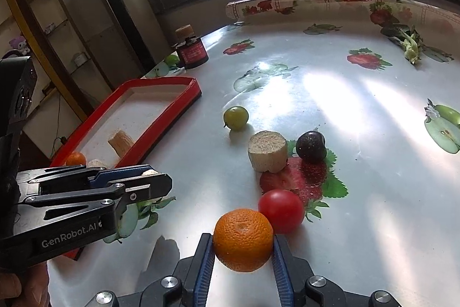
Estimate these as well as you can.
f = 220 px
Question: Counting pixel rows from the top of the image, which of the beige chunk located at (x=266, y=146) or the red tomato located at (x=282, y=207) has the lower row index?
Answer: The beige chunk.

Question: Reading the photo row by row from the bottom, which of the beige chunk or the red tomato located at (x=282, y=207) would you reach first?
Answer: The red tomato.

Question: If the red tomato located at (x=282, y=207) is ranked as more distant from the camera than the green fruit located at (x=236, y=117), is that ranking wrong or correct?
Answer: Wrong.

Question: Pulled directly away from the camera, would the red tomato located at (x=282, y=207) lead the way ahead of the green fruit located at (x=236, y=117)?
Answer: No.

